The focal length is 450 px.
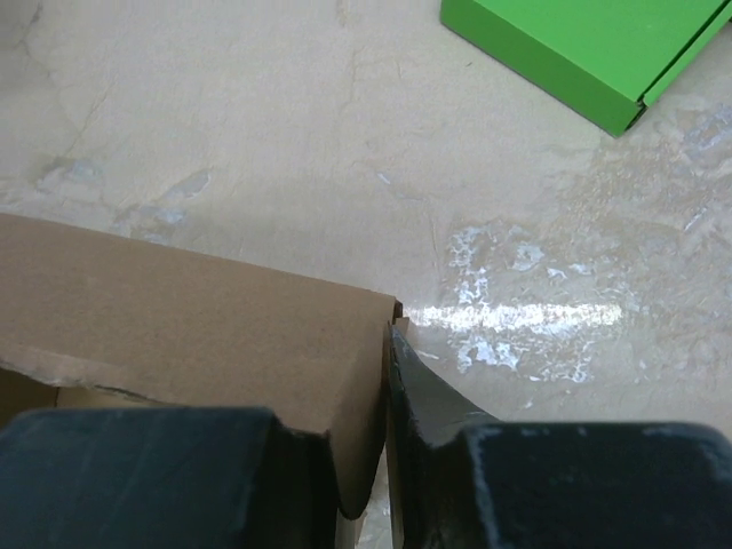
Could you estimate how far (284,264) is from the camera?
0.25 metres

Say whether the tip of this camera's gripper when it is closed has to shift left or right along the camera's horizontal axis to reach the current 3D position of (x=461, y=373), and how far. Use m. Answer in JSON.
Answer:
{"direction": "right", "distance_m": 0.044}

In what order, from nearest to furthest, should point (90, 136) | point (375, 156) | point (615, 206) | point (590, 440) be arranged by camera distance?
point (590, 440)
point (615, 206)
point (375, 156)
point (90, 136)

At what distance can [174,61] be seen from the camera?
0.29 metres

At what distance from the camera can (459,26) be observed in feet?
0.84

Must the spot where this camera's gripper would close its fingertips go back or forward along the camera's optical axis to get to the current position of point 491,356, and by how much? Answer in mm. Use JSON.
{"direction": "forward", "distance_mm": 75}

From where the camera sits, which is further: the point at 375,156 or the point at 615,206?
the point at 375,156

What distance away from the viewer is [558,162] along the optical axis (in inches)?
9.38

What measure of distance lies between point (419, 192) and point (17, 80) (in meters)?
0.29

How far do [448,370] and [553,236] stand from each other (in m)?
0.09

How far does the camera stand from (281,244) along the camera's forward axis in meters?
0.25

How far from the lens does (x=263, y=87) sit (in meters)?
0.28

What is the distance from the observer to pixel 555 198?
235 millimetres

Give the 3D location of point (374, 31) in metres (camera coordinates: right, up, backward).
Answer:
(0.000, 0.152, -0.271)

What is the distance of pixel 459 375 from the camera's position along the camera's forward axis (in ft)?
0.74

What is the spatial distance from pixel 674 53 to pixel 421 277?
0.16 m

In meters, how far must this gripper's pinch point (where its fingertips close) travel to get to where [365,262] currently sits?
0.10

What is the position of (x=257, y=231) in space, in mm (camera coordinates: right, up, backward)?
(-67, 28, -257)

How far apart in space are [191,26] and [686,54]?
288 millimetres

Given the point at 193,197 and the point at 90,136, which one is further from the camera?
the point at 90,136

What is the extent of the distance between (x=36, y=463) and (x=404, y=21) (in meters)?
0.30

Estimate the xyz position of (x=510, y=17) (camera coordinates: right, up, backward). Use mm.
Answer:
(70, 137, -231)

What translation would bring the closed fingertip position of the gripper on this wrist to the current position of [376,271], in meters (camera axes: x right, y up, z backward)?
(0.002, 0.023, -0.092)

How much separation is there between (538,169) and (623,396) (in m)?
0.12

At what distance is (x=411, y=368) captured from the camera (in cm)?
10.6

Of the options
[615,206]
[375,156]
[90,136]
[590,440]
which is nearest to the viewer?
[590,440]

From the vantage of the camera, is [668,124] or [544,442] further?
[668,124]
